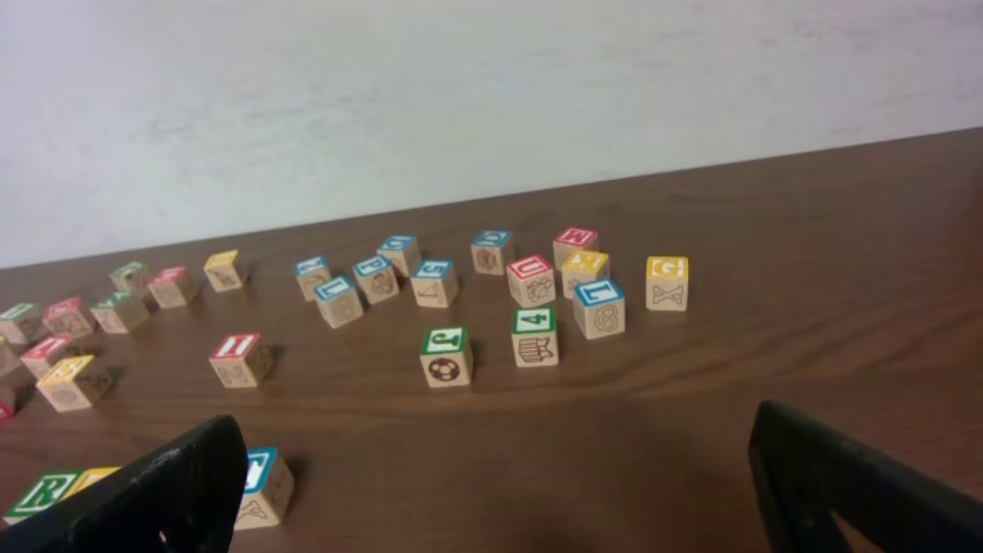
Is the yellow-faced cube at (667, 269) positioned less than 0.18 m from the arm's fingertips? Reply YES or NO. NO
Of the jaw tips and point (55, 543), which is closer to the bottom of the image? point (55, 543)
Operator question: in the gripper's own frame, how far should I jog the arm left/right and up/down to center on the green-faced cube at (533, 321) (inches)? right by 1.2 in / down by 4.1 in
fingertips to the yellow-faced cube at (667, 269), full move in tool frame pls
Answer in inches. right by 5.4 in / down by 3.3 in / forward by 11.0 in
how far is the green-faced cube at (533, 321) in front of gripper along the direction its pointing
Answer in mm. approx. 232 mm
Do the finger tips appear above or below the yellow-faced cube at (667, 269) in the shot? below
